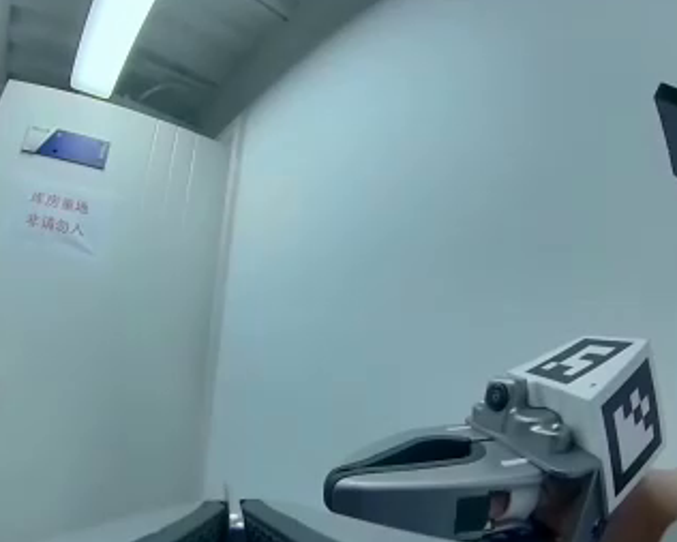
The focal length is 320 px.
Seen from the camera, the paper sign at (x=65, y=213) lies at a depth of 81 centimetres.
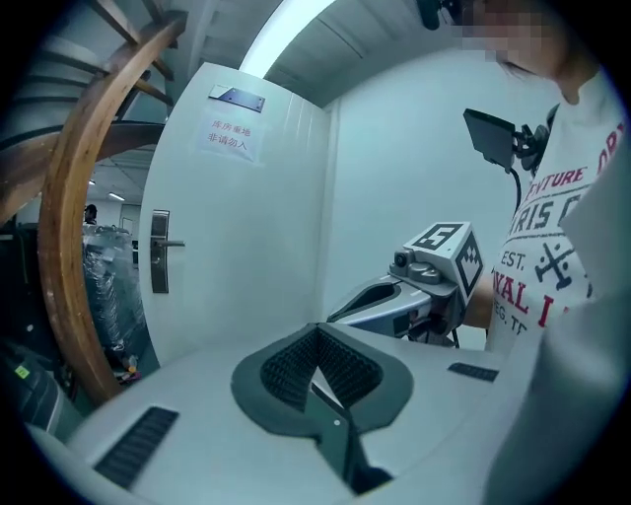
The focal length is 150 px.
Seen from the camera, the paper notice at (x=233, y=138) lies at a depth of 55 centimetres.
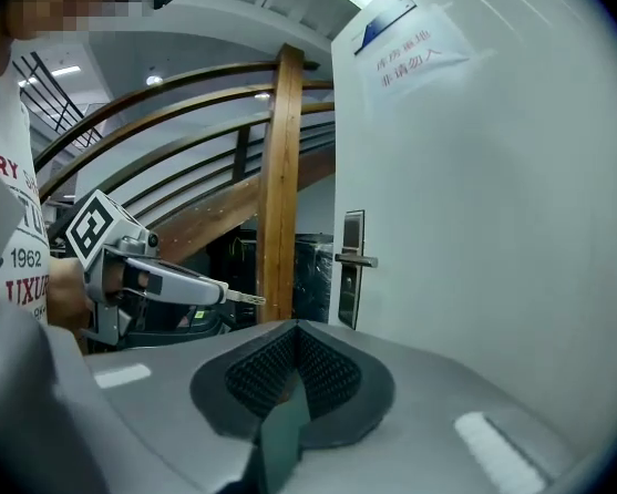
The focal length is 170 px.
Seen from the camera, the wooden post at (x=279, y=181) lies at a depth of 76 centimetres.
